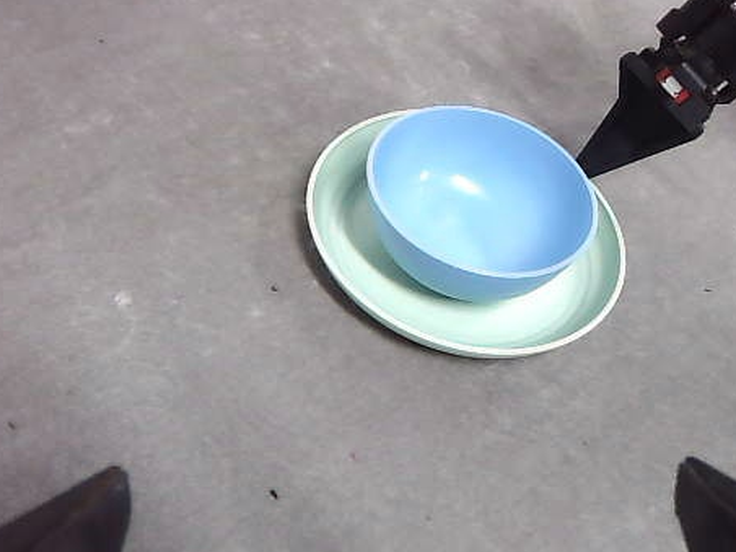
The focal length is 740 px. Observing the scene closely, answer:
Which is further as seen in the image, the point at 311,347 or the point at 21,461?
the point at 311,347

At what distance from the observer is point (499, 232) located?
18.32 inches

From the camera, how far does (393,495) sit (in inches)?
14.01

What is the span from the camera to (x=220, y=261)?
0.429 m

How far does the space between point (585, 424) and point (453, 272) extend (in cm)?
11.4

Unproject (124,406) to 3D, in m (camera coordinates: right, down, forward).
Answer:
(-0.118, 0.063, 0.363)

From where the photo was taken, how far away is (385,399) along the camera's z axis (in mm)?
389

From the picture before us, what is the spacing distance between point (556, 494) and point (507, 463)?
29 millimetres

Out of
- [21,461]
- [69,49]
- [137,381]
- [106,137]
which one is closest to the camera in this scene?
[21,461]

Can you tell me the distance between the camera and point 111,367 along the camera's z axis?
14.79 inches

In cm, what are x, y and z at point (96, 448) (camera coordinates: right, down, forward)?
(-12.5, 8.0, 34.8)

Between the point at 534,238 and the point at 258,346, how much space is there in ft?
0.591

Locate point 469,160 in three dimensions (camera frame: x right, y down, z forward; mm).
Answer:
(65, -74, 474)

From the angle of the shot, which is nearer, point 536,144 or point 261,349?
point 261,349

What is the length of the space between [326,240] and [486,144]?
0.405ft

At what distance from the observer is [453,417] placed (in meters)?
0.388

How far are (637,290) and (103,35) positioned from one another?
408 millimetres

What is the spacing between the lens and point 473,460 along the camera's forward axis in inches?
14.76

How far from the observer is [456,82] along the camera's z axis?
22.84 inches

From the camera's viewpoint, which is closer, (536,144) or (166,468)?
(166,468)

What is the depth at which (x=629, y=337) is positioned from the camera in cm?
44.5

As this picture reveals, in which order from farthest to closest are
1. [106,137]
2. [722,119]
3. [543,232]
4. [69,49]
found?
[722,119], [69,49], [106,137], [543,232]

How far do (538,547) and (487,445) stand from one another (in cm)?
5.6
